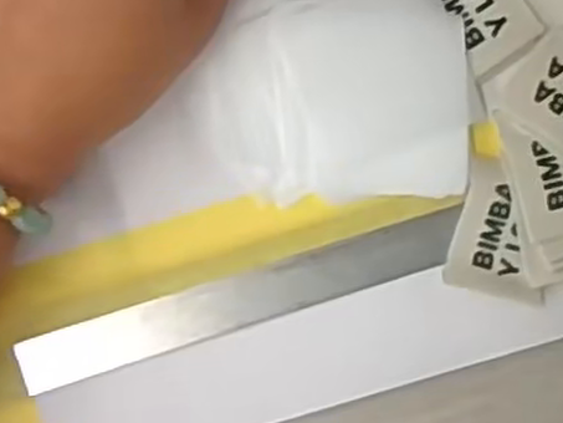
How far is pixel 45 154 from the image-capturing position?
10.53 inches

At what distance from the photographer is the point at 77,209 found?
30.4 centimetres

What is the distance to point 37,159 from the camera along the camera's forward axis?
10.52 inches

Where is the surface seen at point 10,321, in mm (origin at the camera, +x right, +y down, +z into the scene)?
(-86, 36, 302)

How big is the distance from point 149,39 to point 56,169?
4.7 centimetres

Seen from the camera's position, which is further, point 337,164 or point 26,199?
point 337,164

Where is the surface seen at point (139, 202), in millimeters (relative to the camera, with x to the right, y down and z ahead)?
(-46, -3, 306)

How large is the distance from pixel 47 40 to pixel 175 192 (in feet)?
0.230

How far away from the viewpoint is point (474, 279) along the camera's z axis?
29.4 cm

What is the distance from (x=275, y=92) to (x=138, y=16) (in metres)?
0.051

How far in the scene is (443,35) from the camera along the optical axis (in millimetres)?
295

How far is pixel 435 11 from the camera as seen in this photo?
0.295m

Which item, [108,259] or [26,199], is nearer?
[26,199]

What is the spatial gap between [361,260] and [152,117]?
83mm

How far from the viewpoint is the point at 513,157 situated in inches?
11.45

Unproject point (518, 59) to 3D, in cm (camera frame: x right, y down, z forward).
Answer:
(8.0, -5.2, 29.6)

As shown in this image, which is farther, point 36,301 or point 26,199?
point 36,301

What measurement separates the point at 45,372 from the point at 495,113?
0.172m

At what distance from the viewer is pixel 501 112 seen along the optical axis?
0.296 metres

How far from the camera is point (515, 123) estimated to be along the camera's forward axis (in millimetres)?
292

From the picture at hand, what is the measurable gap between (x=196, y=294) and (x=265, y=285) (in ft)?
0.075
